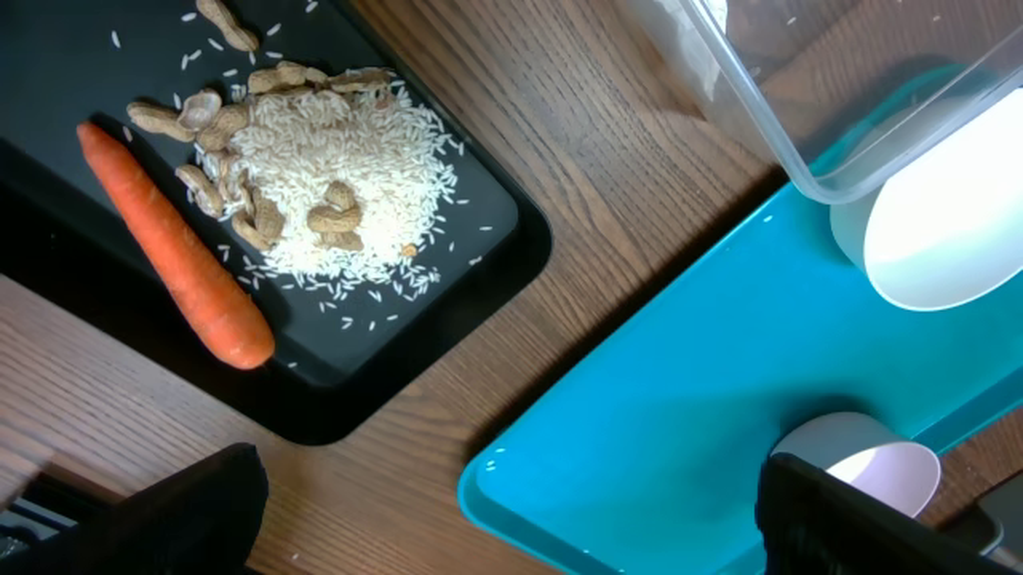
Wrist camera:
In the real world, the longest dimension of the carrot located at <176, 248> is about 13.5 cm.
